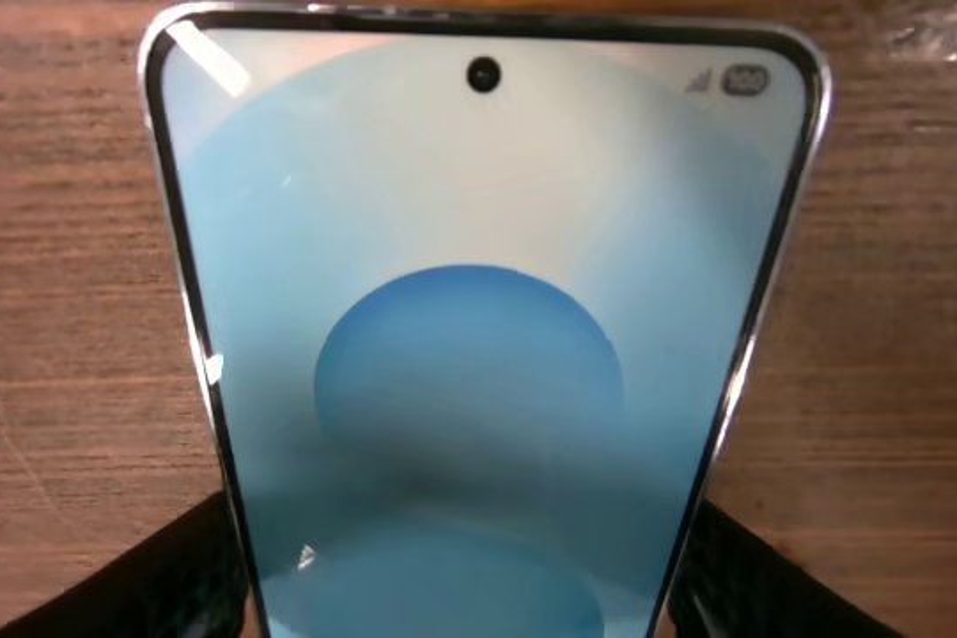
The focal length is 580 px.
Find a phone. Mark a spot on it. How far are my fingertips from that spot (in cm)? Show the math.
Where the fingertips would meet: at (455, 524), depth ≈ 9.5 cm
Phone: at (482, 192), depth ≈ 6.3 cm
Forward = object depth − fingertip depth = 6.3 − 9.5 = -3.2 cm
Right of the fingertips ≈ 0.3 cm
Down from the fingertips ≈ -4.8 cm
Distance = √(forward² + right² + down²) = √((-3.2)² + 0.3² + (-4.8)²) = 5.8 cm
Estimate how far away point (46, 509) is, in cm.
9.6
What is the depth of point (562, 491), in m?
0.080
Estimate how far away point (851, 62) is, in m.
0.064
